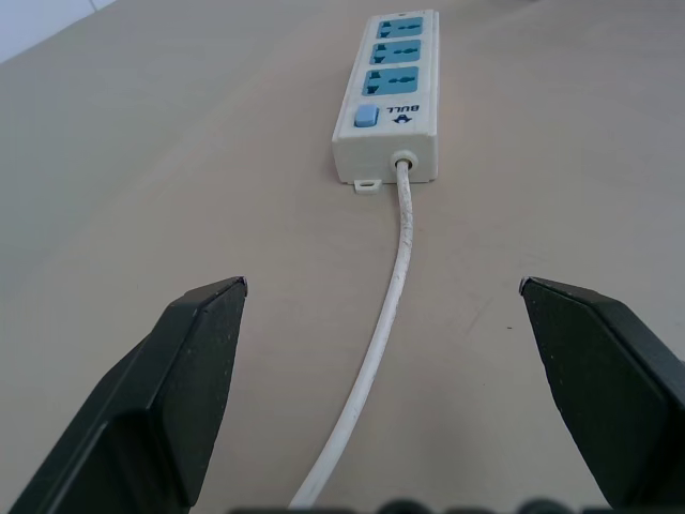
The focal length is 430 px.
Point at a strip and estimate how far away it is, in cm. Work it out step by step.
Location: (390, 90)
Opposite edges: (344, 96), (437, 97)
Span in pixels = sqrt((437 - 344)^2 + (97 - 96)^2) = 93 px
True span: about 5.3 cm
Depth = focal length * true span / span in pixels = 430 * 5.3 / 93 = 24.5 cm
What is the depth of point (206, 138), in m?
0.305
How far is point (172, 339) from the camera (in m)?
0.067
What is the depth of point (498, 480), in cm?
12.2
